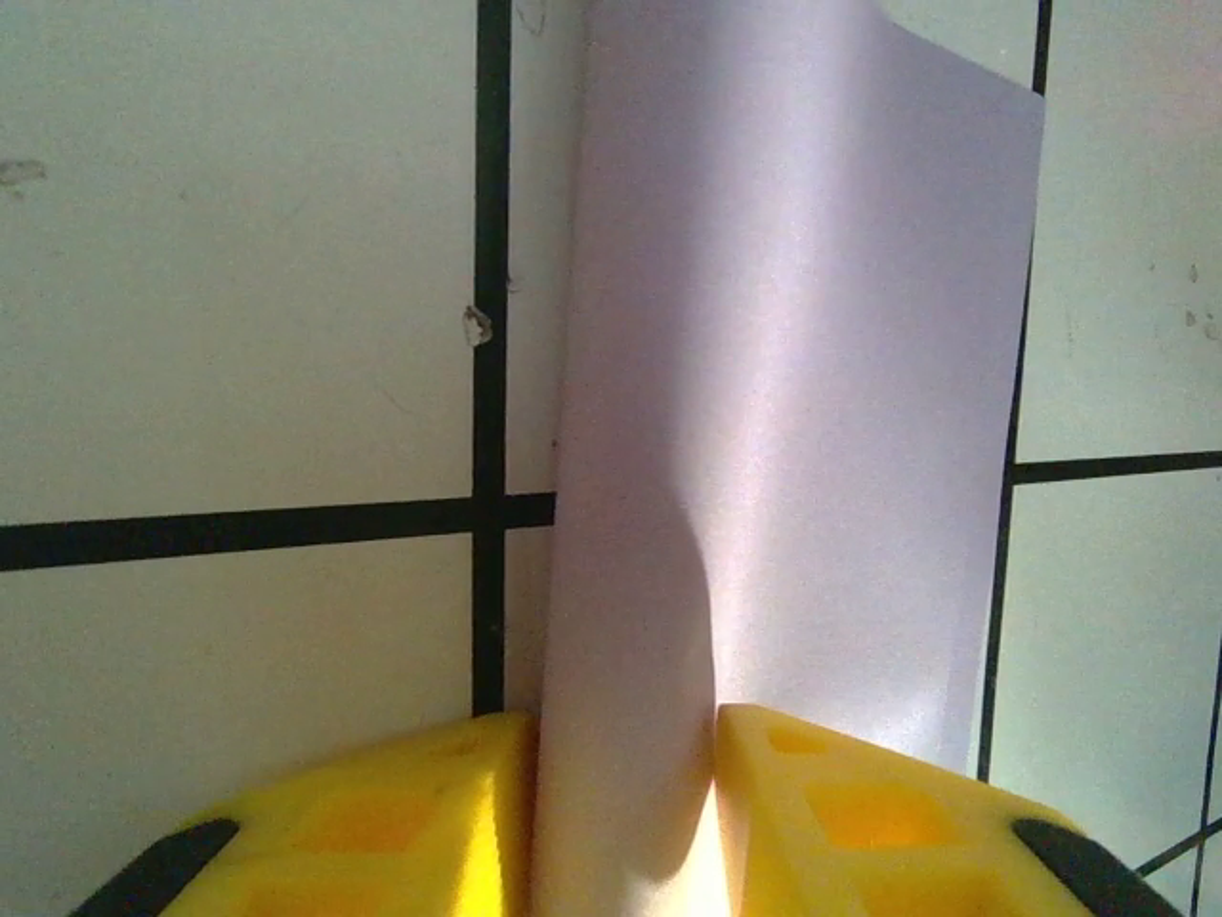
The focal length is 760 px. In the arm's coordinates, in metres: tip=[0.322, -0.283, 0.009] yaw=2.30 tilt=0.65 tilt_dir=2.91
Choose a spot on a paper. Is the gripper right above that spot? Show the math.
Paper: pixel (808, 182)
Spot straight below the gripper: (618, 738)
Error right in the image ≈ 0.028 m
Error up in the image ≈ 0.070 m
Image right, in the arm's axes = (cos(yaw), sin(yaw)) = (cos(2.30), sin(2.30)) = (-0.666, 0.746)
Image up, in the arm's axes = (-sin(yaw), cos(yaw)) = (-0.746, -0.666)
Move = error right × image right + error up × image up = 0.028 × (-0.666, 0.746) + 0.070 × (-0.746, -0.666) = (-0.071, -0.026) m
Target = tip + move = (0.322, -0.283) + (-0.071, -0.026) = (0.251, -0.309) m
Length of the move = √((-0.071)² + (-0.026)²) = 0.076 m
Lined up (within 0.02 m)? 0.076 ≥ 0.02, so no
